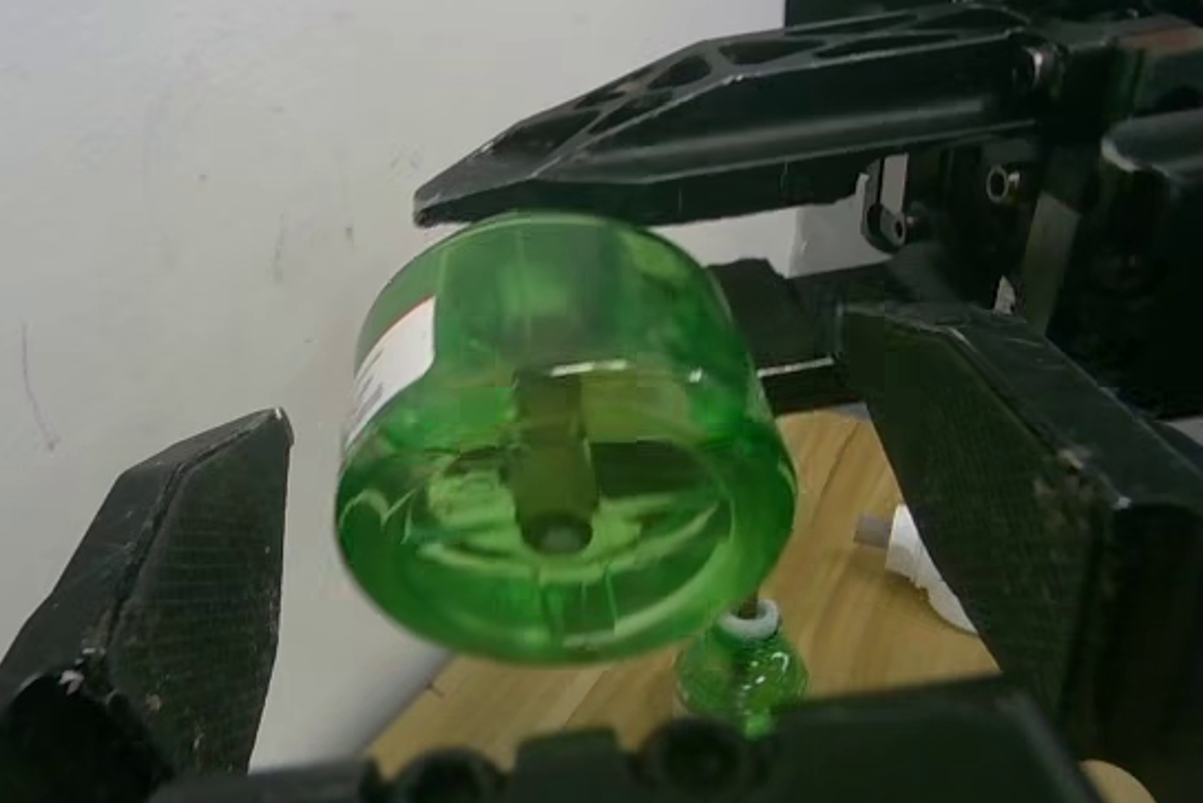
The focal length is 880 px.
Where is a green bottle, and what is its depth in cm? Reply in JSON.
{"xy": [567, 483], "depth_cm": 8.3}
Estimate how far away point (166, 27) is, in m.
0.194
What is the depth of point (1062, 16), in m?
0.110
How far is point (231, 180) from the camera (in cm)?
21.9
